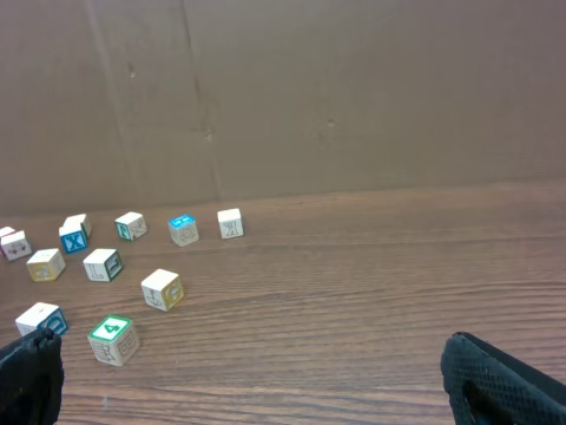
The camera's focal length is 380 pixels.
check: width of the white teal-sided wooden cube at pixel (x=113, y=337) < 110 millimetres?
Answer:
yes
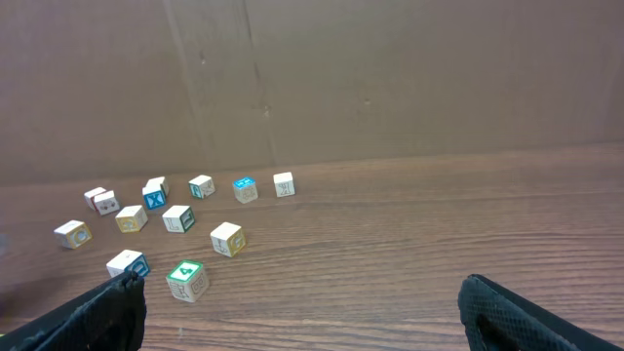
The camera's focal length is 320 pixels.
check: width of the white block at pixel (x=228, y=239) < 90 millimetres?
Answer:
yes
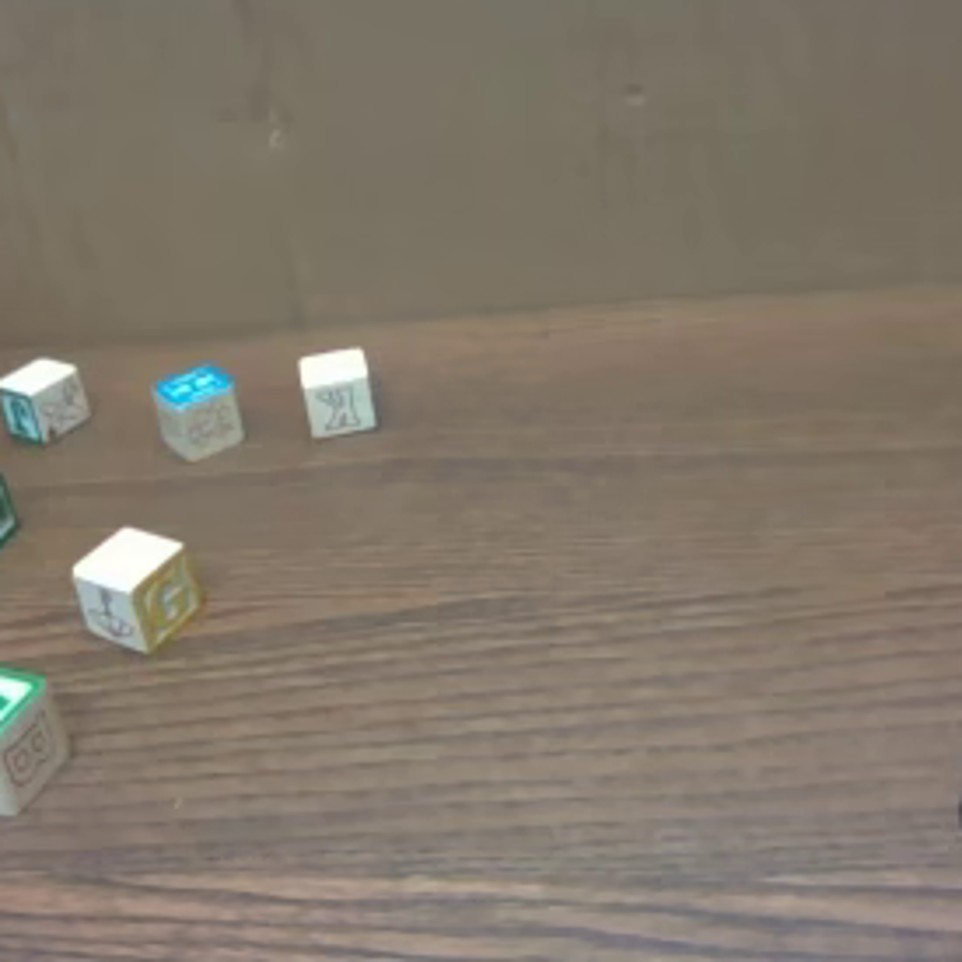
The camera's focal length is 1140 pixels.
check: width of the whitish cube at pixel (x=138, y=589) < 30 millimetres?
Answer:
no
